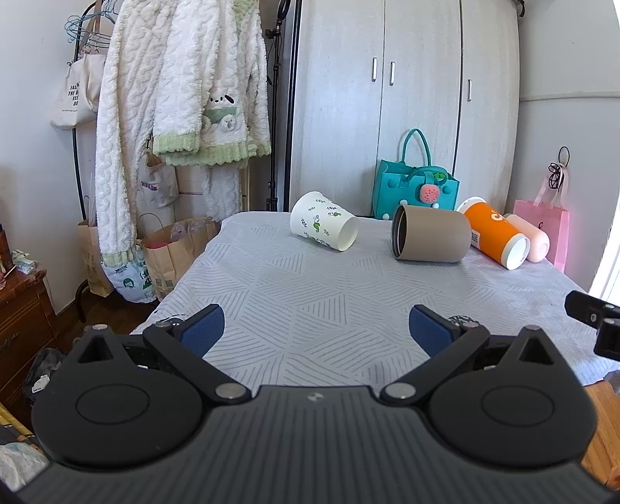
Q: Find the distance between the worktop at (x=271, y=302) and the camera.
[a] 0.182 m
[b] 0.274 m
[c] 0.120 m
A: b
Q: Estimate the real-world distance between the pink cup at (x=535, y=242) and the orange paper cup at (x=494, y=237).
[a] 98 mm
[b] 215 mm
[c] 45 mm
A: a
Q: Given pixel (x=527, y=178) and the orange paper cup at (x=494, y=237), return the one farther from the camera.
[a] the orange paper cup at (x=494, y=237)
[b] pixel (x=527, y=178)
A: b
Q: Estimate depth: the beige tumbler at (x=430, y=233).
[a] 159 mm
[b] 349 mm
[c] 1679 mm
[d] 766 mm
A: b
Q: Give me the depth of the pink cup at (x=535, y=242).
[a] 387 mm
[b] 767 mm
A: a
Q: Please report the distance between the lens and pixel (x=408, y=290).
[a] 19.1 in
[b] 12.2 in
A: b
